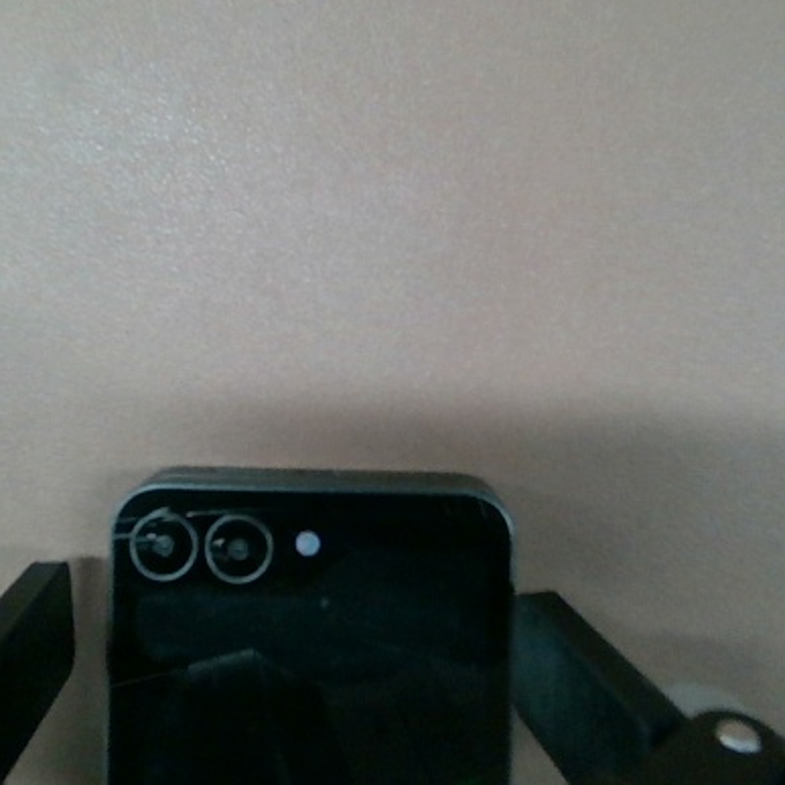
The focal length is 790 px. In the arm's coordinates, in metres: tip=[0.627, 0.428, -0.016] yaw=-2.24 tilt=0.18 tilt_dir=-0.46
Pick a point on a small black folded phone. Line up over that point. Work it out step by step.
Small black folded phone: pixel (315, 662)
Spot straight below the gripper: (308, 587)
Offset right in the picture ≈ 0.004 m
Offset up in the picture ≈ -0.005 m
Picture right, in the arm's axes = (cos(yaw), sin(yaw)) = (cos(-2.24), sin(-2.24)) = (-0.620, -0.784)
Picture up, in the arm's axes = (-sin(yaw), cos(yaw)) = (0.784, -0.620)
Move = offset right * picture right + offset up * picture up = 0.004 * (-0.620, -0.784) + (-0.005) * (0.784, -0.620) = (-0.006, 0.000) m
Target = tip + move = (0.627, 0.428) + (-0.006, 0.000) = (0.621, 0.428) m
Distance to move = sqrt((-0.006)^2 + 0.000^2) = 0.006 m
Already lined up (within 0.02 m)? 0.006 < 0.02, so yes
